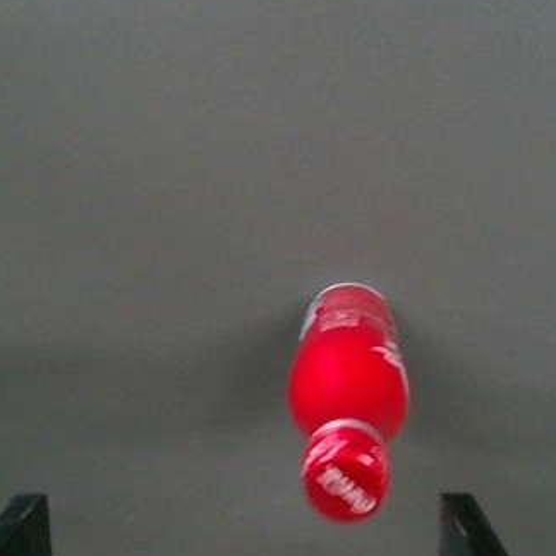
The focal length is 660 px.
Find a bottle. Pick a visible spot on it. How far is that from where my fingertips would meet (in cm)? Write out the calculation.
Where the fingertips would meet: pixel (237, 506), depth ≈ 15.5 cm
Bottle: pixel (349, 380), depth ≈ 26.0 cm
Forward = object depth - fingertip depth = 26.0 - 15.5 = 10.5 cm
Right of the fingertips ≈ 3.7 cm
Down from the fingertips ≈ -1.4 cm
Total distance = √(forward² + right² + down²) = √(10.5² + 3.7² + (-1.4)²) = 11.2 cm
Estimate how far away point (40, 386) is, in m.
0.414
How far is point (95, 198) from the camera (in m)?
0.387
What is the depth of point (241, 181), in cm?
37.8
